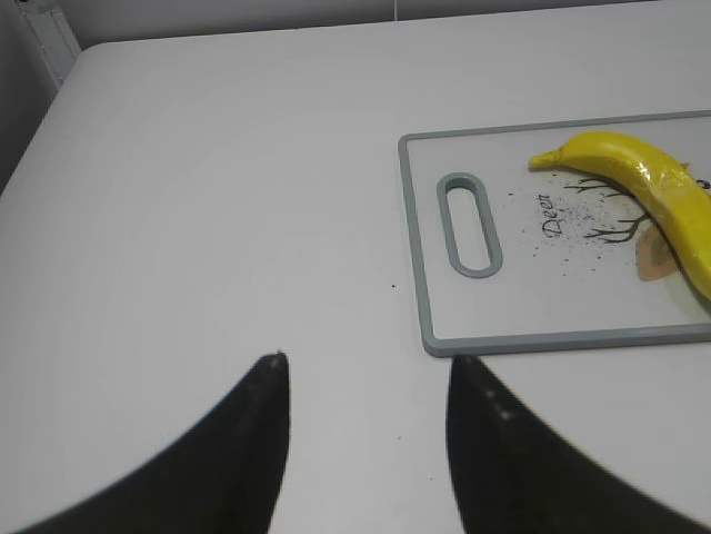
1. Which of the spot at (422, 99) or the spot at (370, 346) is the shorter distance from the camera?
the spot at (370, 346)
2. Calculate the distance from the spot at (370, 346) to the spot at (422, 99). In centimetres, please. No need to be exact.
28 cm
3. does the spot at (687, 500) exceed 22 cm in distance from the camera
Reply YES or NO.
YES
4. Can you measure the spot at (432, 391) to the spot at (373, 126) in centimetres? No need to be exact.
27 cm
5. Kindly provide the distance between the spot at (687, 500) and the spot at (427, 323). In centimetres, please. No need to be exact.
18 cm
6. ok so the spot at (427, 345) and the spot at (373, 126), which one is further away from the camera in this shot
the spot at (373, 126)
